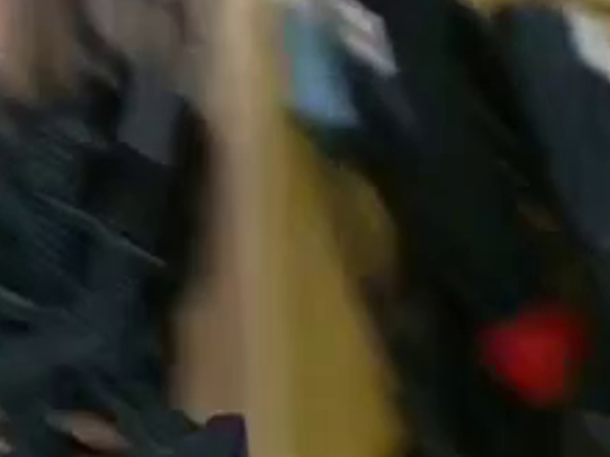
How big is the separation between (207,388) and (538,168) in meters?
0.107

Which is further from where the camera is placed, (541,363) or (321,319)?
(321,319)

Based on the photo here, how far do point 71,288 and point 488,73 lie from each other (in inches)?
3.90

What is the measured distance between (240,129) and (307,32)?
61 millimetres

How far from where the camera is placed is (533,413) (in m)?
0.184

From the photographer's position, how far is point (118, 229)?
0.205 m

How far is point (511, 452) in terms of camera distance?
189 millimetres

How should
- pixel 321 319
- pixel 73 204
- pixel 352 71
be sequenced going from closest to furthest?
pixel 352 71 → pixel 73 204 → pixel 321 319

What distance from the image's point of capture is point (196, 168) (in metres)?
0.228

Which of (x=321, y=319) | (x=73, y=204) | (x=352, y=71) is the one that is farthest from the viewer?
(x=321, y=319)

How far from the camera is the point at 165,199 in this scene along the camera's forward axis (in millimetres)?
214

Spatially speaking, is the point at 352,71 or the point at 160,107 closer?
the point at 352,71

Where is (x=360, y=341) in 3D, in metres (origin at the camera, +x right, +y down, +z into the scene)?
(0.015, 0.030, 0.240)

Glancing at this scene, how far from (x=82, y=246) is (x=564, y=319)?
0.104 m

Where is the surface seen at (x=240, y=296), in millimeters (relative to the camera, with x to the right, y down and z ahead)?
(-17, 18, 237)

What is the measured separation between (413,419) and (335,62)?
0.077m

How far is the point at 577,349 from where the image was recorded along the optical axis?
177 millimetres

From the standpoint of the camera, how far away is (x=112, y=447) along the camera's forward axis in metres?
0.196

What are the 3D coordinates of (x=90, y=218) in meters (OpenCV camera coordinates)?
(-0.048, -0.002, 0.204)

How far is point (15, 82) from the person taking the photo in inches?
9.16

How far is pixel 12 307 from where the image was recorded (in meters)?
0.196

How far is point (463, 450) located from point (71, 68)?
135 millimetres
